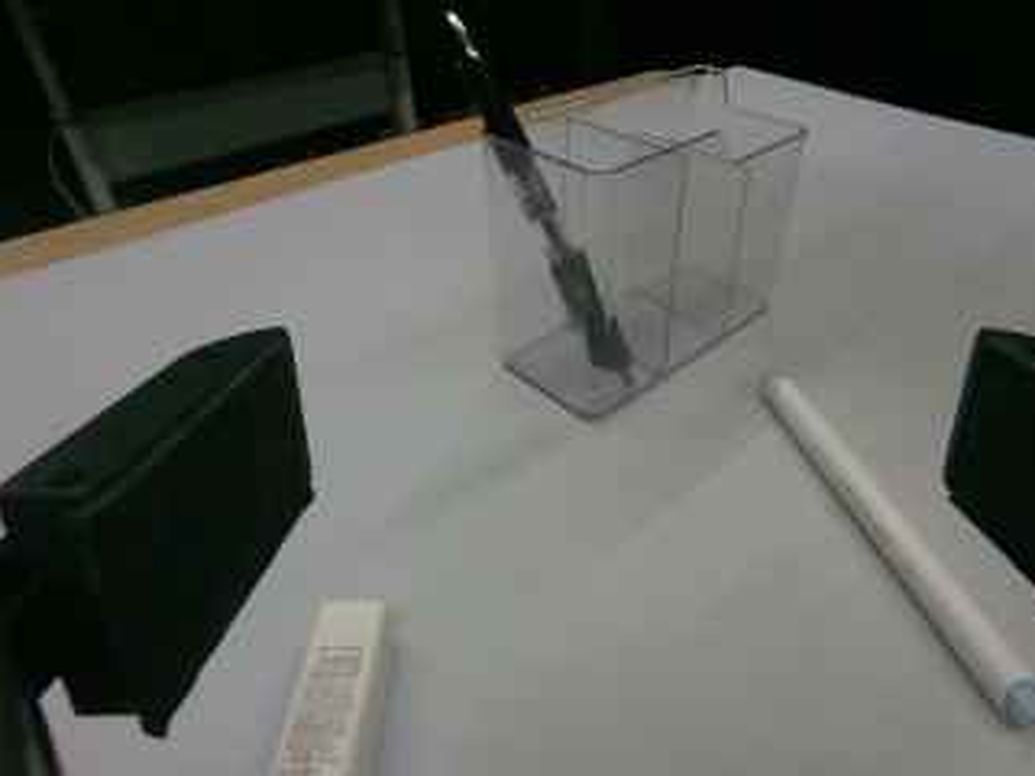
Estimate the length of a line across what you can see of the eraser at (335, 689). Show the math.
Real size ≈ 2.0 cm
Endpoints: (299, 683), (381, 698)
Size in pixels = √((381 - 299)² + (698 - 683)²) = 83 px
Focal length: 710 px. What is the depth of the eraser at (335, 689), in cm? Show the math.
Depth = focal length · real size / size in pixels = 710 · 2.0 / 83 = 17.1 cm
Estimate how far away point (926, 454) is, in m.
0.264
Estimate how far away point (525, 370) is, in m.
0.294
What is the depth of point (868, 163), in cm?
49.3
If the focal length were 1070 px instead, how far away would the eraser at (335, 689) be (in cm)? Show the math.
Depth = focal length · real size / size in pixels = 1070 · 2.0 / 83 = 25.8 cm
